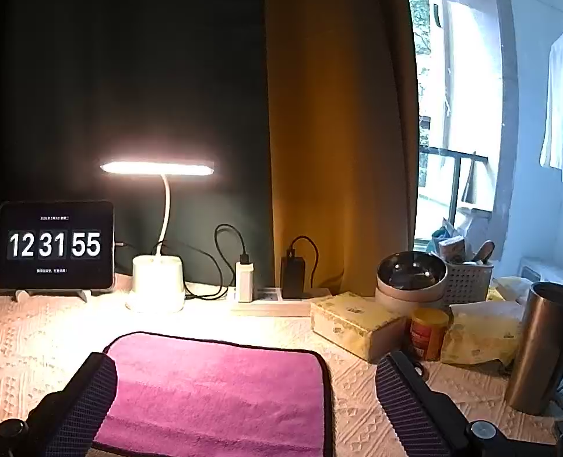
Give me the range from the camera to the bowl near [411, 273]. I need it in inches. 22.7
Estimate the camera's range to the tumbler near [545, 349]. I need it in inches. 12.3
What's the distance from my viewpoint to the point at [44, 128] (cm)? 59.5
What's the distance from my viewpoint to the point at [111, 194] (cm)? 64.6
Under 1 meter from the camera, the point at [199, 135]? Yes.
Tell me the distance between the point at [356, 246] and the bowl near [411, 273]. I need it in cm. 11.1
